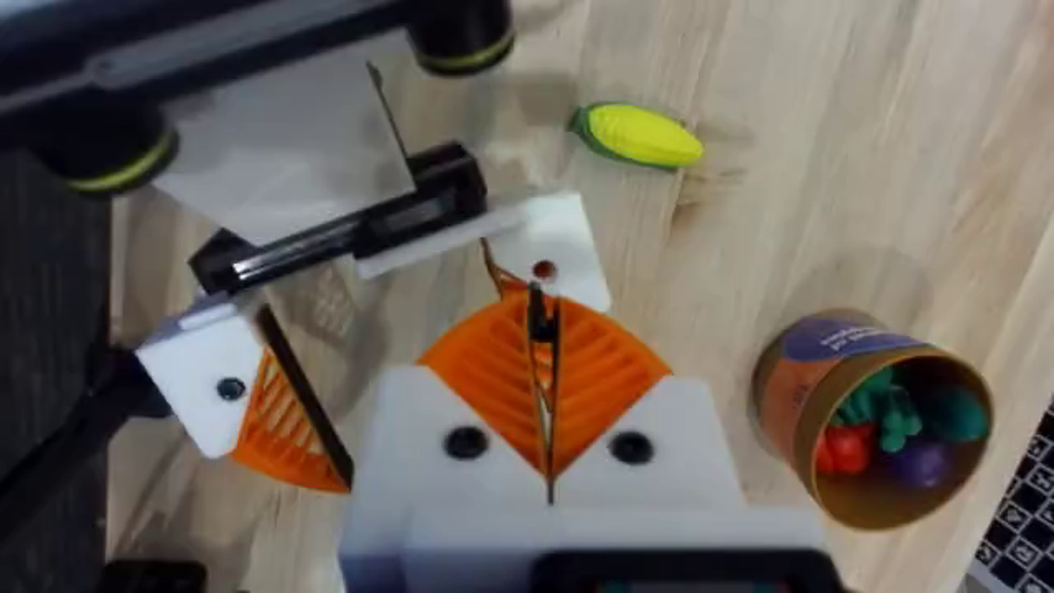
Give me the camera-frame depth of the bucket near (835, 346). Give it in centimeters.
42.1 centimeters.
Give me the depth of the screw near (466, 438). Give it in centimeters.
11.5 centimeters.
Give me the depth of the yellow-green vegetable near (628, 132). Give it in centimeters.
38.2 centimeters.
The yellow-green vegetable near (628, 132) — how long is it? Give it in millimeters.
It measures roughly 90 millimeters.
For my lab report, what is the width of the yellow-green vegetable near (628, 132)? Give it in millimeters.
That'd be about 34 millimeters.
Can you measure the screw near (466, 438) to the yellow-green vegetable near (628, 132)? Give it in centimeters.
I get 30.4 centimeters.
